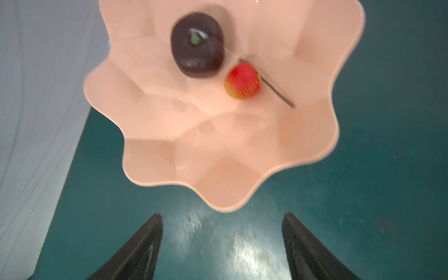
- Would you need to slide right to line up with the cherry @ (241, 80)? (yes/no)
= Yes
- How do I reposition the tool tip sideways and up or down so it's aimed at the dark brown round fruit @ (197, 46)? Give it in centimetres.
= 2.2 left; 9.3 up
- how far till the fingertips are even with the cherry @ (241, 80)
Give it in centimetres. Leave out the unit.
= 11.3
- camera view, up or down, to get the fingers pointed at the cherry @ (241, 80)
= up
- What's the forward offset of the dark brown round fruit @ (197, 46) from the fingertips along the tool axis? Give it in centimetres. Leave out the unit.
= 11.7
